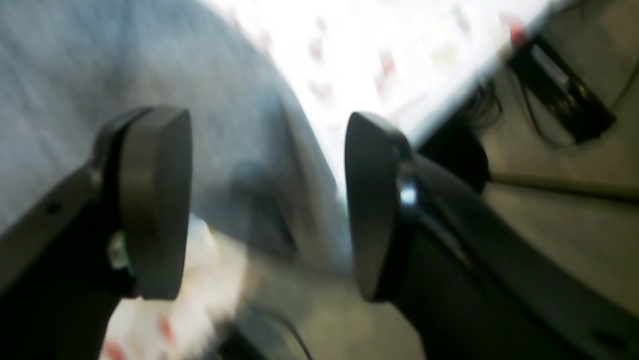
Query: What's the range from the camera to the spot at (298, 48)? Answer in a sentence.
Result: The spot at (298, 48) is at a depth of 21.2cm.
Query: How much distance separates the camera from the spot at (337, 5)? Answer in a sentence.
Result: From the lens, the spot at (337, 5) is about 21.5cm away.
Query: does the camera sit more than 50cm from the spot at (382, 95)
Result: No.
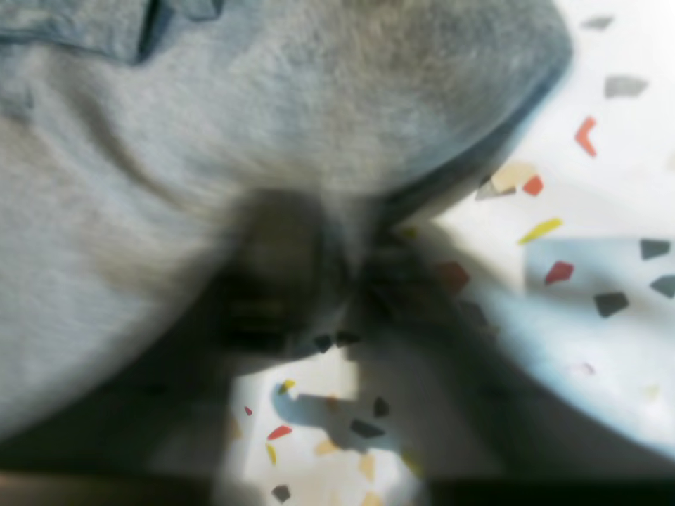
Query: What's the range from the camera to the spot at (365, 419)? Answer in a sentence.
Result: The spot at (365, 419) is at a depth of 14.5cm.
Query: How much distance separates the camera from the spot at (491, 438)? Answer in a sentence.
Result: From the lens, the spot at (491, 438) is about 5.0cm away.
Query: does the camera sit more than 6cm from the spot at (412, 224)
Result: Yes.
